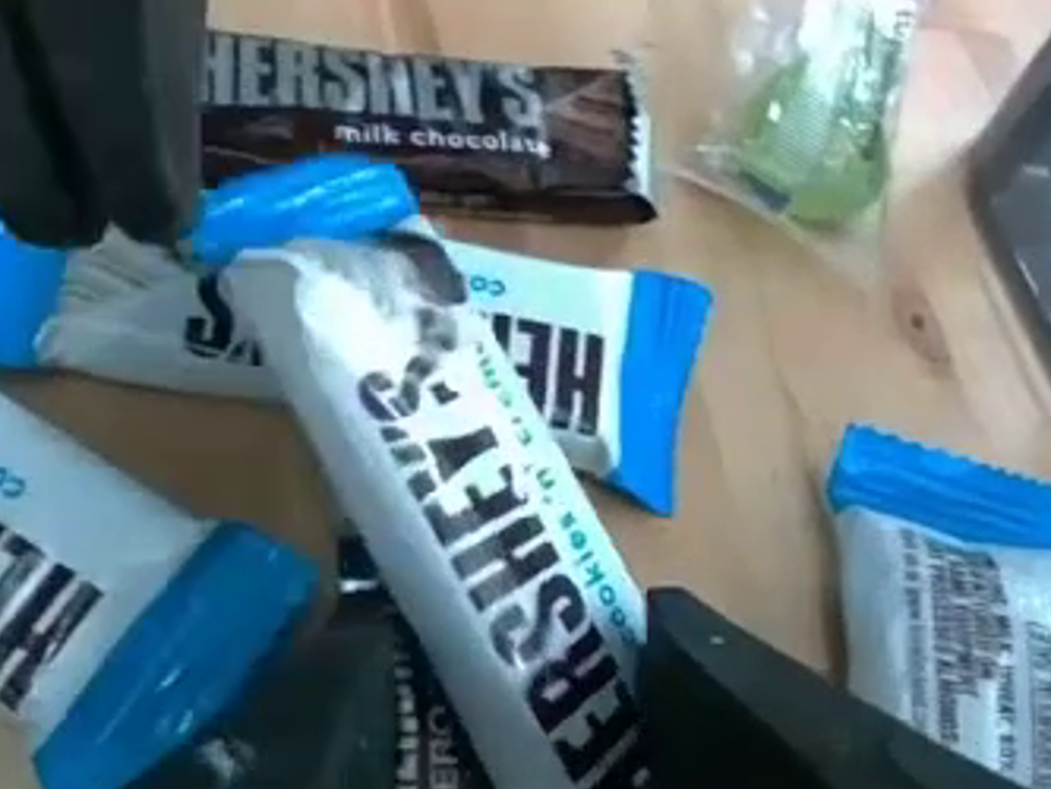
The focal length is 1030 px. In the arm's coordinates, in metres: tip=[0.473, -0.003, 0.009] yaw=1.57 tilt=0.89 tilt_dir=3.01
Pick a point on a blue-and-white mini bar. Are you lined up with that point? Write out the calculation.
Blue-and-white mini bar: pixel (493, 654)
Going straight down, the gripper lands at: (537, 645)
Gap right in the image ≈ -0.007 m
Gap up in the image ≈ -0.004 m
Image right, in the arm's axes = (cos(yaw), sin(yaw)) = (cos(1.57), sin(1.57)) = (0.001, 1.000)
Image up, in the arm's axes = (-sin(yaw), cos(yaw)) = (-1.000, 0.001)
Move = gap right × image right + gap up × image up = -0.007 × (0.001, 1.000) + (-0.004) × (-1.000, 0.001) = (0.004, -0.007) m
Target = tip + move = (0.473, -0.003) + (0.004, -0.007) = (0.477, -0.010) m
Distance to move = √(0.004² + (-0.007)²) = 0.008 m
Lined up (within 0.02 m)? 0.008 < 0.02, so yes
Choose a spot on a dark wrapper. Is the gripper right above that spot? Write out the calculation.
Dark wrapper: pixel (421, 781)
Going straight down, the gripper lands at: (537, 645)
Gap right in the image ≈ -0.012 m
Gap up in the image ≈ -0.014 m
Image right, in the arm's axes = (cos(yaw), sin(yaw)) = (cos(1.57), sin(1.57)) = (0.001, 1.000)
Image up, in the arm's axes = (-sin(yaw), cos(yaw)) = (-1.000, 0.001)
Move = gap right × image right + gap up × image up = -0.012 × (0.001, 1.000) + (-0.014) × (-1.000, 0.001) = (0.014, -0.012) m
Target = tip + move = (0.473, -0.003) + (0.014, -0.012) = (0.487, -0.015) m
Distance to move = √(0.014² + (-0.012)²) = 0.018 m
Lined up (within 0.02 m)? 0.018 < 0.02, so yes
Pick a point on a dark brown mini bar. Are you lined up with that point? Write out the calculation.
Dark brown mini bar: pixel (421, 124)
Going straight down, the gripper lands at: (537, 645)
Gap right in the image ≈ -0.014 m
Gap up in the image ≈ 0.074 m
Image right, in the arm's axes = (cos(yaw), sin(yaw)) = (cos(1.57), sin(1.57)) = (0.001, 1.000)
Image up, in the arm's axes = (-sin(yaw), cos(yaw)) = (-1.000, 0.001)
Move = gap right × image right + gap up × image up = -0.014 × (0.001, 1.000) + 0.074 × (-1.000, 0.001) = (-0.074, -0.014) m
Target = tip + move = (0.473, -0.003) + (-0.074, -0.014) = (0.399, -0.017) m
Distance to move = √((-0.074)² + (-0.014)²) = 0.075 m
Lined up (within 0.02 m)? 0.075 ≥ 0.02, so no
